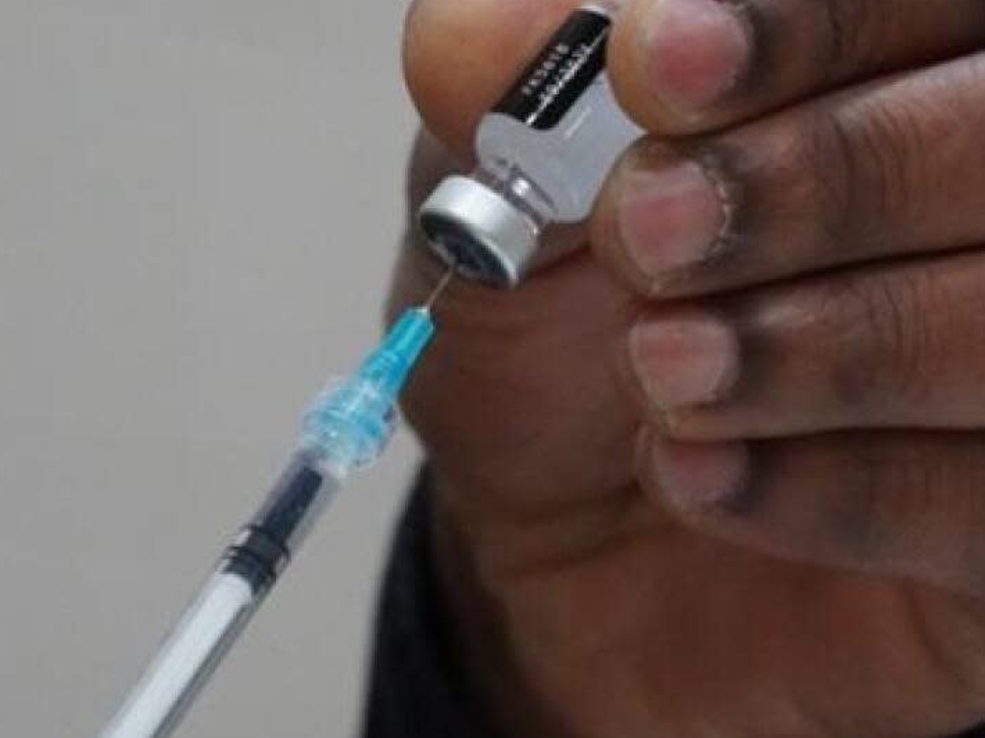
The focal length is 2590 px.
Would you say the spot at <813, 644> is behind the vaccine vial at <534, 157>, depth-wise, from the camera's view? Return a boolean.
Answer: true
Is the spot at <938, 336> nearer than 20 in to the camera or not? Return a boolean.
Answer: true
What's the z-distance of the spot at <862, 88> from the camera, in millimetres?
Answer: The camera is 287 mm from the spot at <862, 88>.
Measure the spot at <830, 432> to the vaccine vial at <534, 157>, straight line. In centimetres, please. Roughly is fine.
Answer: roughly 5 cm
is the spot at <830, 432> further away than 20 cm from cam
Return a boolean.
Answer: true
